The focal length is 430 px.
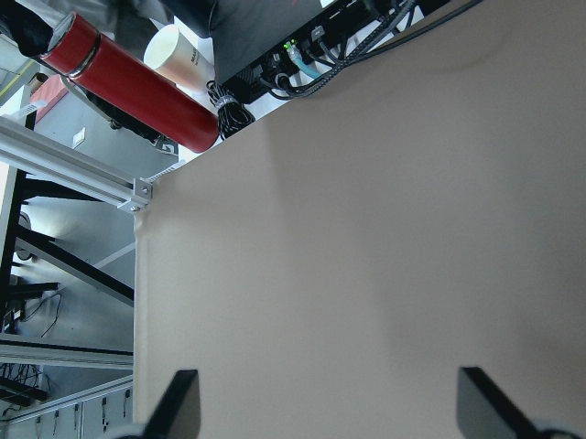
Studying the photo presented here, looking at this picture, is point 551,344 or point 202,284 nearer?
point 551,344

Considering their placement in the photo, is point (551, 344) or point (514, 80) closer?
point (551, 344)

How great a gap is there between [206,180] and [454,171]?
0.876 ft

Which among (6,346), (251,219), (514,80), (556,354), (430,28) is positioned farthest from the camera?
(6,346)

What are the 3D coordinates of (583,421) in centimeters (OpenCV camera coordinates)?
(15.9, 10.9, 23.1)

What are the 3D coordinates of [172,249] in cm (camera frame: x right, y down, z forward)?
(-13.3, 3.0, 46.8)

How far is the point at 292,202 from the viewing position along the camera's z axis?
396mm

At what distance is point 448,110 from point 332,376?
0.23 meters

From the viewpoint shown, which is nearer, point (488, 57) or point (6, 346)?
point (488, 57)

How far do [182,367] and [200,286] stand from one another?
7.8 cm

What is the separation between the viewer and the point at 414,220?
322 mm

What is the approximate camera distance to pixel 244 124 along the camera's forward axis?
1.800 ft

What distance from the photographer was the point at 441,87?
0.34 m

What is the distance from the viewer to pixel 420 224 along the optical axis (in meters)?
0.32

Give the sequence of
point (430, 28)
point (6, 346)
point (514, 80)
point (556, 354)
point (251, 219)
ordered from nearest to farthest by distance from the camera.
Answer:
point (556, 354) < point (514, 80) < point (430, 28) < point (251, 219) < point (6, 346)

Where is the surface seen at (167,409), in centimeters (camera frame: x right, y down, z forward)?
(-3.5, 5.3, 11.9)

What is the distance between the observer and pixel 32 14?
0.44m

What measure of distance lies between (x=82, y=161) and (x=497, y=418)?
452mm

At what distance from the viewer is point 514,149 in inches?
11.68

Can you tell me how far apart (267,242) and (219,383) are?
0.13 m

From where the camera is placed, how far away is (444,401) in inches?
10.78

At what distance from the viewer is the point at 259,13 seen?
0.54 metres

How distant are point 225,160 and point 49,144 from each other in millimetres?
173
